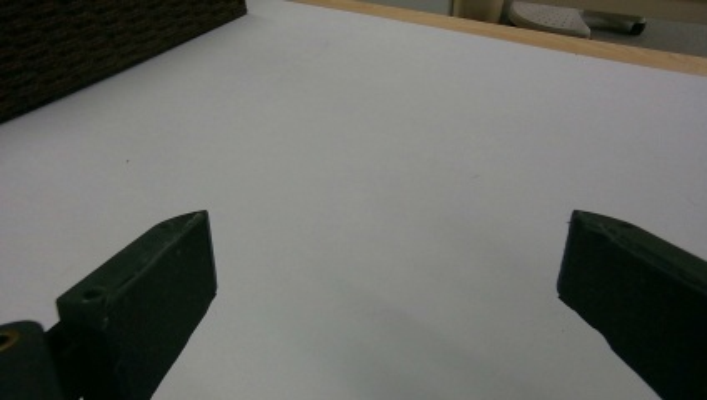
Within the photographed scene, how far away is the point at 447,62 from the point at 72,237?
1.143 ft

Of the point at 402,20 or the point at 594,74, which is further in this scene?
the point at 402,20

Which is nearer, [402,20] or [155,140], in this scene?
[155,140]

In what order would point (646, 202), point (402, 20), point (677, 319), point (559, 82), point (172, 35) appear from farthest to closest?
1. point (402, 20)
2. point (172, 35)
3. point (559, 82)
4. point (646, 202)
5. point (677, 319)

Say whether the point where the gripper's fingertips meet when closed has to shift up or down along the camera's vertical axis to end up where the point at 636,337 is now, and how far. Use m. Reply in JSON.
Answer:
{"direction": "down", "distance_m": 0.020}

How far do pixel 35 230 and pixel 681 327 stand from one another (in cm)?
32.5

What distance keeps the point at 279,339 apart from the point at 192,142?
19.6cm

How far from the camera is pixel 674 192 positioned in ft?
0.728

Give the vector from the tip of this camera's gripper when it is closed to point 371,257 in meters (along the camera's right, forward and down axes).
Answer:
(0.001, 0.094, 0.026)

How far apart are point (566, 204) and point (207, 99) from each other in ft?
1.039

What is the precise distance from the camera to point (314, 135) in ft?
0.965

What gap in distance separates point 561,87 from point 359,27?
247 millimetres

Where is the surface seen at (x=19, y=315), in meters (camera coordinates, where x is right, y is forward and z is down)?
(-0.183, 0.197, 0.064)

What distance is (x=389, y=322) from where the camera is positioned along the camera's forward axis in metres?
0.179

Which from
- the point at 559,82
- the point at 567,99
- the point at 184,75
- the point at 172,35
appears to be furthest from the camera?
the point at 172,35

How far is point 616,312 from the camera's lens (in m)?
0.074

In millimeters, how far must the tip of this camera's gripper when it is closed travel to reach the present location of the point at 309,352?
93

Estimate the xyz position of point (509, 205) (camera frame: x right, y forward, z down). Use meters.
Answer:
(0.098, 0.226, 0.004)

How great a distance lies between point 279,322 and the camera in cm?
18.3

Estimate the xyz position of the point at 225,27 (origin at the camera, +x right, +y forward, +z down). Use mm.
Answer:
(-169, 481, -230)

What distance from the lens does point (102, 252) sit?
0.737 ft

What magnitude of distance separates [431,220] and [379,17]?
351mm

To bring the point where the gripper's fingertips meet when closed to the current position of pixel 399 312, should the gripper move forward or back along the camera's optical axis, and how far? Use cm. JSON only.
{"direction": "forward", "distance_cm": 6.9}

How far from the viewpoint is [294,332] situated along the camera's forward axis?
0.179m

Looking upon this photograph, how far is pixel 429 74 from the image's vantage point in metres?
0.351

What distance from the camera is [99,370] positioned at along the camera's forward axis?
61 millimetres

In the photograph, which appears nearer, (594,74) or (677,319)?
(677,319)
